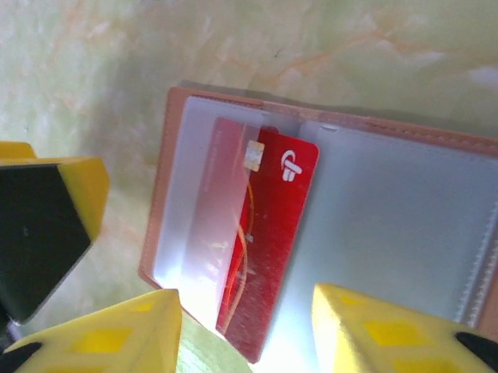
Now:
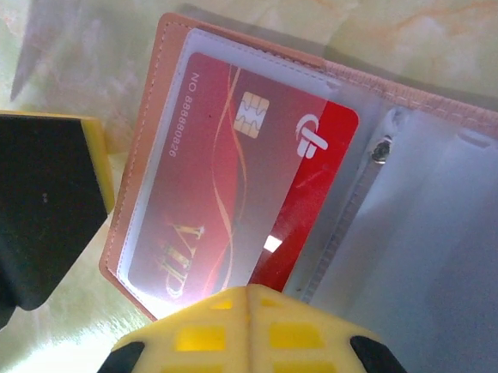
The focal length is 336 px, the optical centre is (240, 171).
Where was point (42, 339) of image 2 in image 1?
hidden
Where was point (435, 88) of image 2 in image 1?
[300, 106]
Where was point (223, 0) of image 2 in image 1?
[191, 71]
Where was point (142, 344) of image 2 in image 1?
on the gripper
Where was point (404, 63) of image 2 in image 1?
[284, 94]
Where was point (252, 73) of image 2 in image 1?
[204, 111]
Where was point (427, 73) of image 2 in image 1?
[295, 98]
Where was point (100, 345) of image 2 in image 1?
hidden
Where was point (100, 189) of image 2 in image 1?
moved
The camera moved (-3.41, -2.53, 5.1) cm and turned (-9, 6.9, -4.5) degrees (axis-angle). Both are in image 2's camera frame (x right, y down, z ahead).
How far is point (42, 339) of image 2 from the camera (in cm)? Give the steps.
Match in image 1: hidden, so can't triangulate
Estimated depth ≈ 17.9 cm
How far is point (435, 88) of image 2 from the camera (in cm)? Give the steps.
Match in image 1: (300, 106)
Lens distortion: small
Without the rotation = (300, 106) rotated by (9, -6.9, 4.5) degrees = (268, 54)
Disparity in x = 268 − 435 = -167 px
Pixels from centre = 268 − 240 = 28 px
Depth = (focal length × move right − pixels from centre × move ahead) ÷ disparity = (336 × (-3.41) − 28 × 5.1) ÷ (-167) = (-1145.76 − 142.8) ÷ (-167) = -1288.56 ÷ (-167) = 7.7 cm
